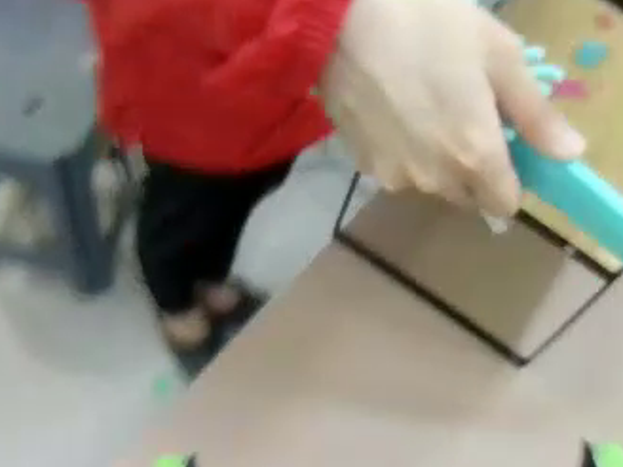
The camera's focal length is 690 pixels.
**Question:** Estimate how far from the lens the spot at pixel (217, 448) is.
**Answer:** 0.491 m.

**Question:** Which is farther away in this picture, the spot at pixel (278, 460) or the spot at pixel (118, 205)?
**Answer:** The spot at pixel (118, 205).

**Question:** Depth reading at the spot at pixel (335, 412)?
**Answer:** 0.523 m.

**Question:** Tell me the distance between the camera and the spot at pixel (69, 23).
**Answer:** 1.907 m.

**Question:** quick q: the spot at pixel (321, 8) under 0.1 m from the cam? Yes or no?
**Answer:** No.

